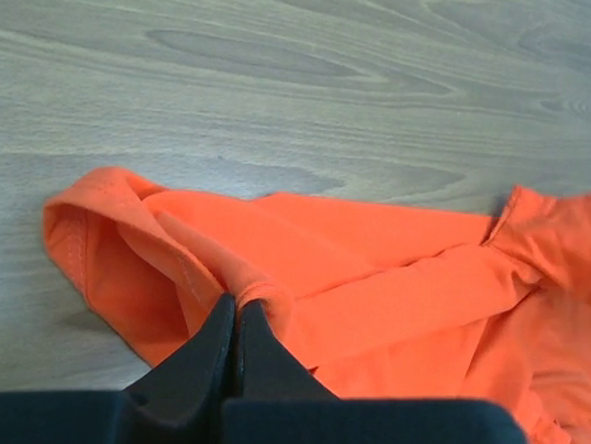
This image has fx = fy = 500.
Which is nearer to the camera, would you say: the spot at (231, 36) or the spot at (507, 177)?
The spot at (231, 36)
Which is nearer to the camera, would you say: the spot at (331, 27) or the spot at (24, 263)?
The spot at (24, 263)
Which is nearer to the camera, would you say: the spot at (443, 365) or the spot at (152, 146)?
The spot at (152, 146)
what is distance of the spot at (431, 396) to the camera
0.355 metres
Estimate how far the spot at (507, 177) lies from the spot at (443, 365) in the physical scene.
0.196 metres
